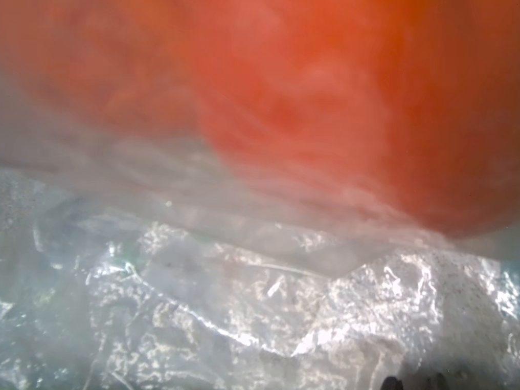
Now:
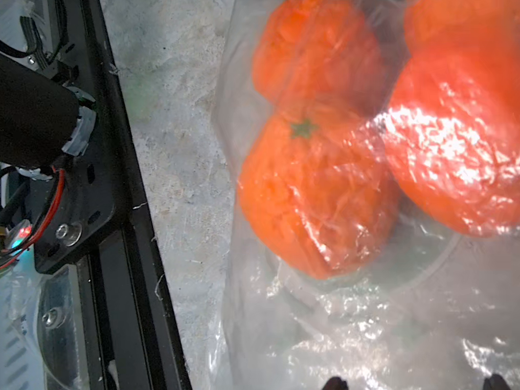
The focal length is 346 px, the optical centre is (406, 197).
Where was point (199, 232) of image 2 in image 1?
out of view
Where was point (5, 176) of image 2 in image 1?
out of view
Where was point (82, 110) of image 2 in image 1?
out of view
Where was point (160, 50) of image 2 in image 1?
out of view
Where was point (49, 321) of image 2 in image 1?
out of view
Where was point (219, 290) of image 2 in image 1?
[48, 294]
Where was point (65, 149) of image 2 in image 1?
out of view
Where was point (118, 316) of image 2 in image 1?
out of view
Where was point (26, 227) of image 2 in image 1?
out of view
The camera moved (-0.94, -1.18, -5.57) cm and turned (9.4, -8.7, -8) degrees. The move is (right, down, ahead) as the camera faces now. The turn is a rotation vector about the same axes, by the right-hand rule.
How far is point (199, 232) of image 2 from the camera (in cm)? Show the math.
Match in image 1: out of view, so can't triangulate
Depth by eye ≈ 20.9 cm
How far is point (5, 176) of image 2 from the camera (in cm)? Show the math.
Match in image 1: out of view, so can't triangulate
Depth by eye ≈ 27.5 cm
